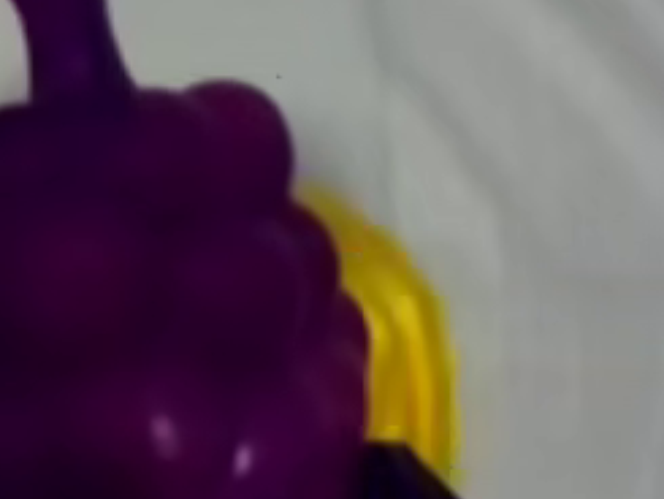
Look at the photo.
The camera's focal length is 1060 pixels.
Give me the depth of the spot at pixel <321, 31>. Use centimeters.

I'd estimate 36.4 centimeters.

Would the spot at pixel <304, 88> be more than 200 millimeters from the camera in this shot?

yes

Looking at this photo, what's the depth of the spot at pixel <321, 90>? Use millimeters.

Around 359 millimeters.

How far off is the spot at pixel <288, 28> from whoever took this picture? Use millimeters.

The spot at pixel <288, 28> sits about 359 millimeters away.

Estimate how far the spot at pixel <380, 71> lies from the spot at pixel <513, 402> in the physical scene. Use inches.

Straight line: 4.9 inches.

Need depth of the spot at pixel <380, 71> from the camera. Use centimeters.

I'd estimate 36.9 centimeters.

